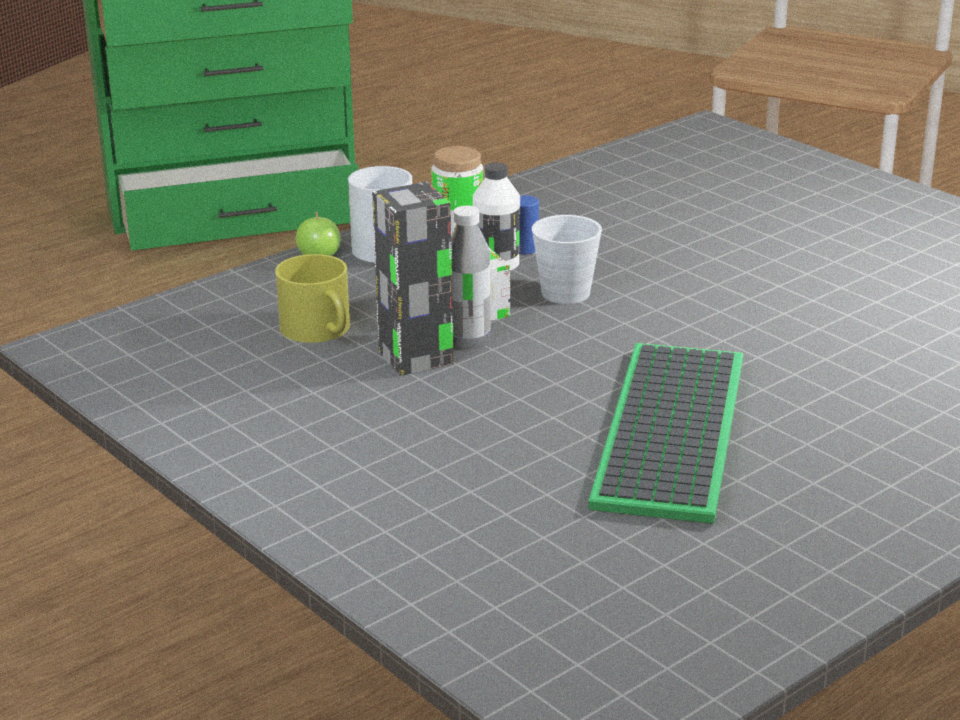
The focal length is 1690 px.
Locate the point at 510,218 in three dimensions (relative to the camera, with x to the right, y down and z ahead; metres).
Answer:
(0.040, -0.187, 2.238)

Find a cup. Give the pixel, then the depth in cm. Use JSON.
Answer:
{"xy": [566, 256], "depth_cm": 213.8}

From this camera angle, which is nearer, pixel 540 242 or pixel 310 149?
pixel 540 242

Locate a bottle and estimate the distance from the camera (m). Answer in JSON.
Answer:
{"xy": [470, 281], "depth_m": 2.030}

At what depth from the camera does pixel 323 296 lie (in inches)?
81.35

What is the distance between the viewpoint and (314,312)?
2.073m

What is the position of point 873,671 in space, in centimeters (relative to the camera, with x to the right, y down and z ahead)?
(60.1, 47.6, 258.5)

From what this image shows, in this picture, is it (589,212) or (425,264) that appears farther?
(589,212)

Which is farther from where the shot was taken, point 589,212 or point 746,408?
point 589,212

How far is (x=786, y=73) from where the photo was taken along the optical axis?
143.77 inches

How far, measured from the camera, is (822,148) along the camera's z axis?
4522 millimetres

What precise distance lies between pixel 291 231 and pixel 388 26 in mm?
1654

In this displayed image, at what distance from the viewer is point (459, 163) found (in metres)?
2.288

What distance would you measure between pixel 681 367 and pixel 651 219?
0.476m

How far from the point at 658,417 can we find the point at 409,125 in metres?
2.931

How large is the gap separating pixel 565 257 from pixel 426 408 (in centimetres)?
31.7

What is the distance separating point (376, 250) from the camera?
78.65 inches

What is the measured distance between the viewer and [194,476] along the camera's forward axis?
5.973 feet

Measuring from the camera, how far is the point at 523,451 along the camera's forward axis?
6.103ft
